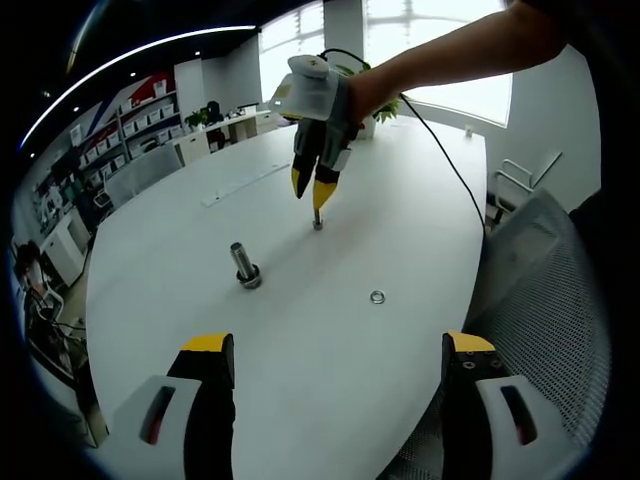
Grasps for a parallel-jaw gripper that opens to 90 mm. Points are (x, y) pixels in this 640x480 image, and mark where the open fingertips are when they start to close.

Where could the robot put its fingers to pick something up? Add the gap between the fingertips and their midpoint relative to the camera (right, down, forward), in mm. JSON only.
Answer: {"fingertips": [[229, 271], [257, 258]], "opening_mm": 41, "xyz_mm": [-114, 26, 258]}

